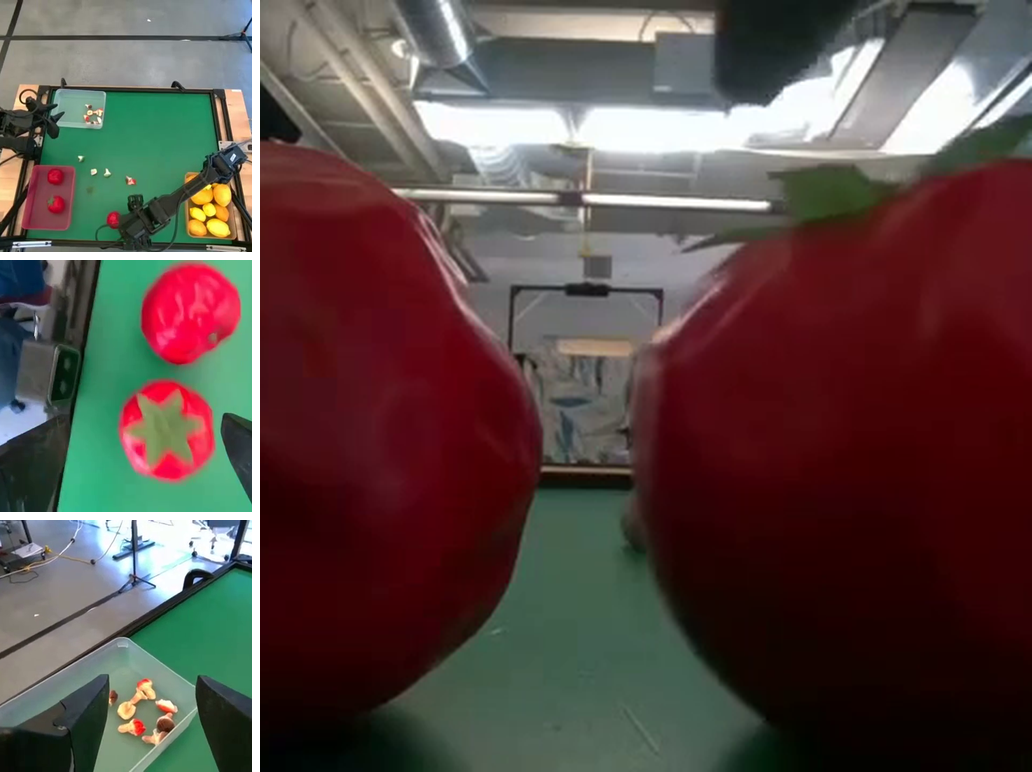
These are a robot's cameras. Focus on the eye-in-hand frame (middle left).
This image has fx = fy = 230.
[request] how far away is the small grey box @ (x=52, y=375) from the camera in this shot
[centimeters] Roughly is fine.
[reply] Roughly 16 centimeters.
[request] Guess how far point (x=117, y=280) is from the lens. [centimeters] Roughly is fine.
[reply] 21 centimeters from the camera.
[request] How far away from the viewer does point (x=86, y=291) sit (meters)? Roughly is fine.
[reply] Somewhere near 0.21 meters.
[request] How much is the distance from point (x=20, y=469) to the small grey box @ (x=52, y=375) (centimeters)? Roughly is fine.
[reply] They're about 10 centimeters apart.
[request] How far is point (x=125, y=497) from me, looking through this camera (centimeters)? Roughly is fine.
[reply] About 23 centimeters.
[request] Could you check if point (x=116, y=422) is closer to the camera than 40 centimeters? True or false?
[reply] true
